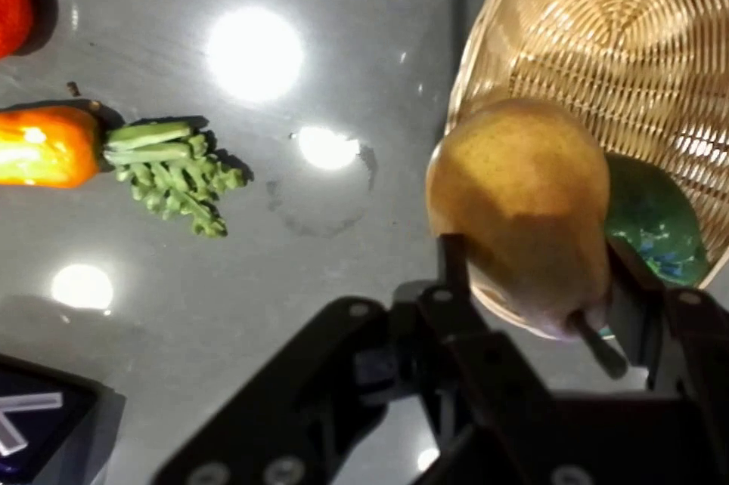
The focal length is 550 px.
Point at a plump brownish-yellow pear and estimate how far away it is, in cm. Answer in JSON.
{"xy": [518, 169], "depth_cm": 15.6}
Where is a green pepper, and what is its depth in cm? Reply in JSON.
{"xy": [654, 214], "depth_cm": 23.1}
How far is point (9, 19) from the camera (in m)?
0.26
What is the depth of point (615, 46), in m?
0.29
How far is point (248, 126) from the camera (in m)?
0.30
